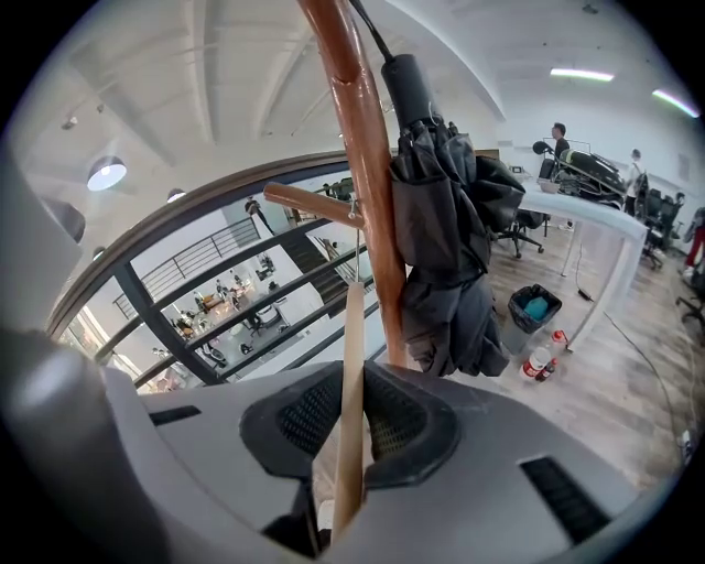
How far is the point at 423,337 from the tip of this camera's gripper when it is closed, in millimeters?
64

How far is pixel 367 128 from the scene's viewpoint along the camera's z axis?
8.7 centimetres

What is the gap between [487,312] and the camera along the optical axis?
10.3 cm

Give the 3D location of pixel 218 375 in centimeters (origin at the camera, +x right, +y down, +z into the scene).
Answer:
(-59.6, 41.3, 54.5)

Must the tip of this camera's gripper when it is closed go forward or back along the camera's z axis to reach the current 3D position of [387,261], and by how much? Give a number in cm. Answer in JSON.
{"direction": "forward", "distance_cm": 3.0}

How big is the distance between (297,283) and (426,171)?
1.922 feet

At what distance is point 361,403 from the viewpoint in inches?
3.64

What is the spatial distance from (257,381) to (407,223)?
0.403 feet

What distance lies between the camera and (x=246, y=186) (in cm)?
39.5

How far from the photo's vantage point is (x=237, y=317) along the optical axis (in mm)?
494

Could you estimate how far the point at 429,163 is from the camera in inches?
2.91

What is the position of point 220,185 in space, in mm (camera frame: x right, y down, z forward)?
(-377, -265, 353)

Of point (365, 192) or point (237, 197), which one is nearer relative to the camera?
point (365, 192)

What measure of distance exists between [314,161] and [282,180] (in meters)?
0.132

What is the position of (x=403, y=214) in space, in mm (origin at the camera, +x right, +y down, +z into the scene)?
(30, -42, 98)

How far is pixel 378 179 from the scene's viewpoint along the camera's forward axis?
10.3 cm

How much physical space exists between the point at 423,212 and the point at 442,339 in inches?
3.54

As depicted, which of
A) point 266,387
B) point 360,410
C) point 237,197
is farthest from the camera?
point 237,197

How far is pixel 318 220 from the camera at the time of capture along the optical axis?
59.4 cm

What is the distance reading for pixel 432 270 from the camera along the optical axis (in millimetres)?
110

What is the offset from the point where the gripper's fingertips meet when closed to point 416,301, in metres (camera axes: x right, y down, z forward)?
(0.056, -0.036, 0.021)

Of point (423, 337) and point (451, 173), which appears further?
point (423, 337)

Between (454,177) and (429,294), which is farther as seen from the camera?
(429,294)

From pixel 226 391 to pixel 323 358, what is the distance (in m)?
0.772

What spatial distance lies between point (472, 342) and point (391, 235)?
10.2cm

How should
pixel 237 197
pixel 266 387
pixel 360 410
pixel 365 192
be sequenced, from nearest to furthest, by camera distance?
pixel 266 387
pixel 360 410
pixel 365 192
pixel 237 197

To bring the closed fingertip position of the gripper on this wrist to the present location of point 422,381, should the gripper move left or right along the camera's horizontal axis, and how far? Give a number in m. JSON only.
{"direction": "right", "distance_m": 0.041}
